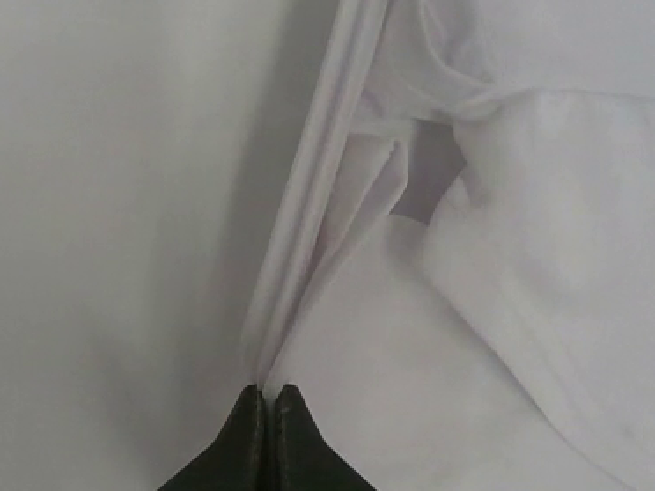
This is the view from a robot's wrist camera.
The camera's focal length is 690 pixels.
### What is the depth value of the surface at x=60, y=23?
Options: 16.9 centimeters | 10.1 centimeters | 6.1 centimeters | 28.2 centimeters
16.9 centimeters

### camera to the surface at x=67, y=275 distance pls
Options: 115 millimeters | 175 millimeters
175 millimeters

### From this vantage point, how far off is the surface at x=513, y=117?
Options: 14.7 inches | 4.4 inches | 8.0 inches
8.0 inches

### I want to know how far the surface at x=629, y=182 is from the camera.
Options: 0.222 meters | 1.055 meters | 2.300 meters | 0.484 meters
0.222 meters

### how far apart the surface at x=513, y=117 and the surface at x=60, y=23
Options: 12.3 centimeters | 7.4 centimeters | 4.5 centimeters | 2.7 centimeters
12.3 centimeters

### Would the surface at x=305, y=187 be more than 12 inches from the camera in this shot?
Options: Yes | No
No

